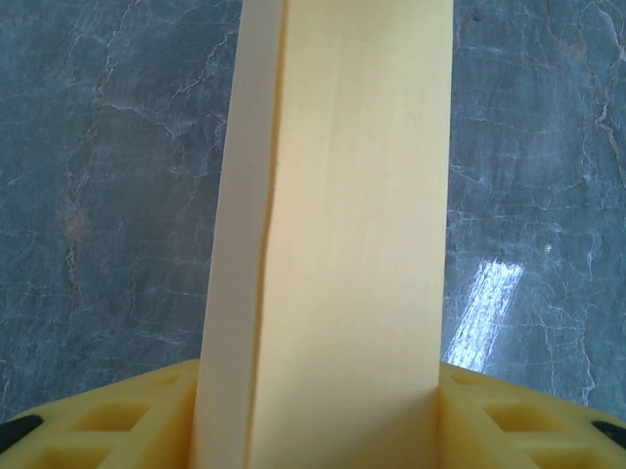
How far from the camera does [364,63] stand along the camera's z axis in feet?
0.240

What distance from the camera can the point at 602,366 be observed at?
0.603ft

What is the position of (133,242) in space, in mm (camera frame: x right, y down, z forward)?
(-80, 3, 176)

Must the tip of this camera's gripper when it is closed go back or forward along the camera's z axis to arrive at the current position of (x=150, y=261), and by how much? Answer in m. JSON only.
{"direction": "forward", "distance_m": 0.082}

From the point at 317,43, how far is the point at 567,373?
194 mm

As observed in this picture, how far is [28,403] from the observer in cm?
15.9

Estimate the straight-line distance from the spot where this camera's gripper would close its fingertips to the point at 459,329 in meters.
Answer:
0.113

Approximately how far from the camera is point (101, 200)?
0.586 ft

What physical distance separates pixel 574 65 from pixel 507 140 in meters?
0.066

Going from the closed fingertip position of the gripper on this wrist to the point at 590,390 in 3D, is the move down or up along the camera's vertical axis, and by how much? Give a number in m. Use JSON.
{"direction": "down", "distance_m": 0.039}

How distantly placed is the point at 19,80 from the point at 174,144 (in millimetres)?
82

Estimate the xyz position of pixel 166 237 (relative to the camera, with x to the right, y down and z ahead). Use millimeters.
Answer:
(-66, 1, 178)

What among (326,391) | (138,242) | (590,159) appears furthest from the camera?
(590,159)

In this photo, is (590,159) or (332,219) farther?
(590,159)

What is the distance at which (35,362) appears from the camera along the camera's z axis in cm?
16.2

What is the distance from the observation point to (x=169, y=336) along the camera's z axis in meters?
0.170

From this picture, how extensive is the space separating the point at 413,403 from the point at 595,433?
0.028 m

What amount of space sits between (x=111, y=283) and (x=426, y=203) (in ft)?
0.494

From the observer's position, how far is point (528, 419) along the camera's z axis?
0.070 meters

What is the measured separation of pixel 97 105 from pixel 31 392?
0.134m

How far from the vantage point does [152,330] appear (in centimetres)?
16.9

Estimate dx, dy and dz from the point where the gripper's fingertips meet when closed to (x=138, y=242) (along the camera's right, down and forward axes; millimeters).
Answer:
(-79, -31, 83)

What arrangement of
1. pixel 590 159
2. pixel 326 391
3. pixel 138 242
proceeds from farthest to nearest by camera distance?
pixel 590 159
pixel 138 242
pixel 326 391

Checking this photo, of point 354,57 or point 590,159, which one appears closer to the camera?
point 354,57

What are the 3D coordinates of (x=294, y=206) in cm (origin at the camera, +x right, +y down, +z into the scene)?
(-0.2, -0.5, 6.7)

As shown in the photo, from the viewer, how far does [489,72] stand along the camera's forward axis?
21.1 centimetres

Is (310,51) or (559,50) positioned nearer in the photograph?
(310,51)
